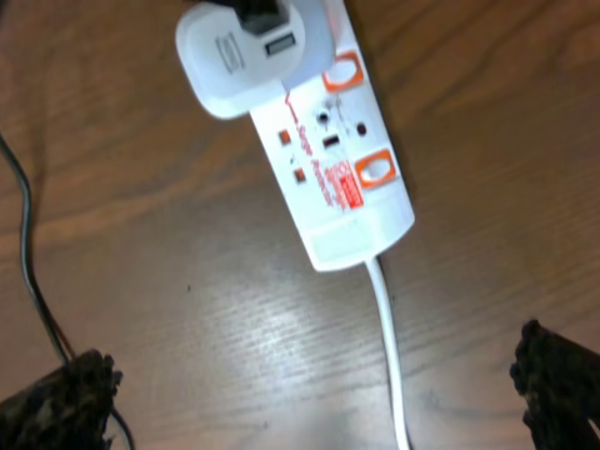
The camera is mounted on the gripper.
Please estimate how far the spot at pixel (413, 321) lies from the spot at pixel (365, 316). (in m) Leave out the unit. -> 0.032
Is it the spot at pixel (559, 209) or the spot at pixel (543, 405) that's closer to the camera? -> spot at pixel (543, 405)
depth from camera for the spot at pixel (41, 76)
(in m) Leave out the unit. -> 0.241
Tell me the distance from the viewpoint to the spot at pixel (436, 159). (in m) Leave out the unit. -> 0.240
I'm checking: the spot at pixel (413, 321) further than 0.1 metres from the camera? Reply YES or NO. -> YES
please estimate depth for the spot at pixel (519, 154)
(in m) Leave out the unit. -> 0.236
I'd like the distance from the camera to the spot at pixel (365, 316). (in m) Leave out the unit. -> 0.272
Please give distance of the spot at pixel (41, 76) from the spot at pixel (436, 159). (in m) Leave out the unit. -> 0.241
